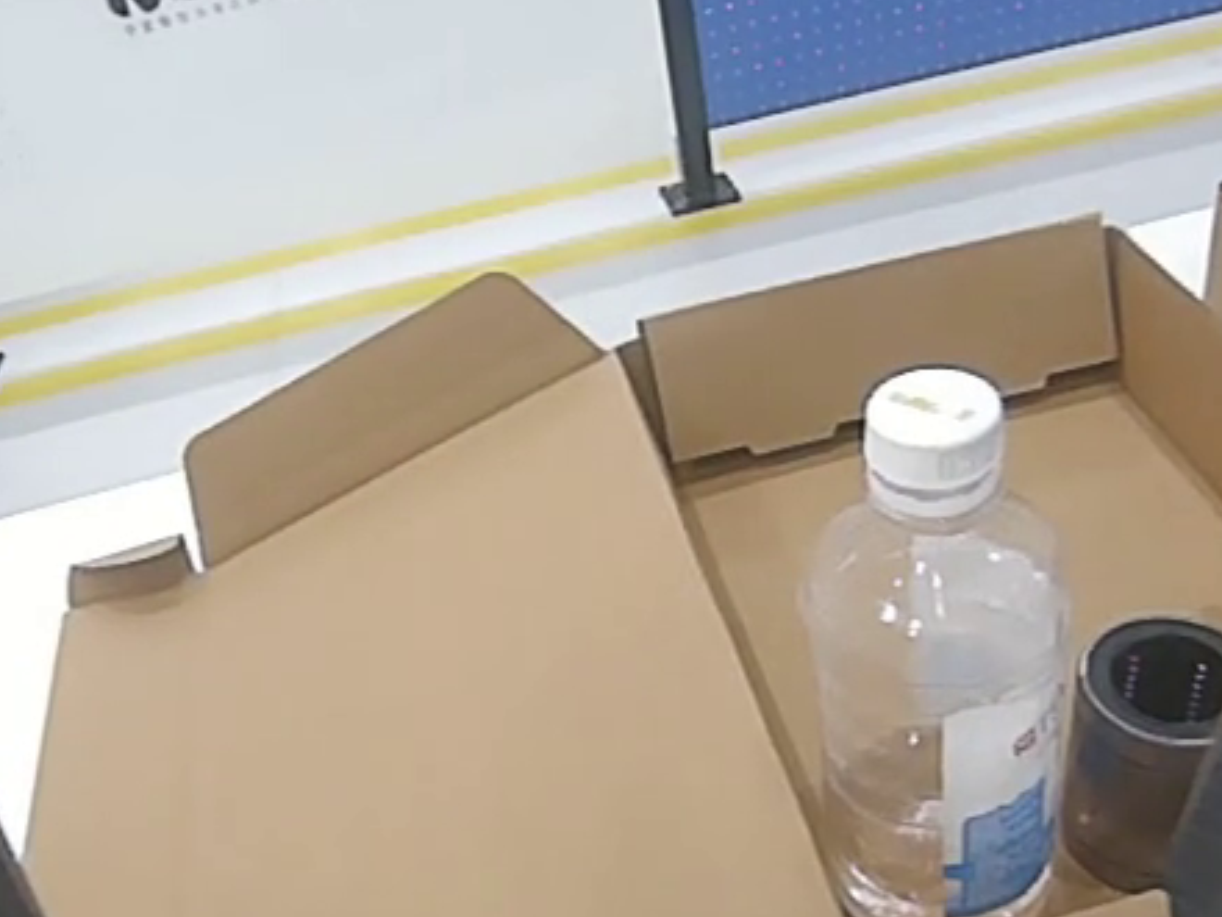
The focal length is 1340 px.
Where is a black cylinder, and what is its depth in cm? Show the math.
Pixel: (1153, 696)
Endpoints: (1082, 867), (1179, 622)
Span in pixels = √((1179 − 1082)² + (867 − 622)²) = 264 px
Physical span ≈ 7.9 cm
Distance from the camera = focal length × physical span / span in pixels = 1340 × 7.9 / 264 = 40.1 cm
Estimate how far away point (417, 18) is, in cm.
231.8
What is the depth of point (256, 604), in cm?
54.8
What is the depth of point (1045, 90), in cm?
257.5
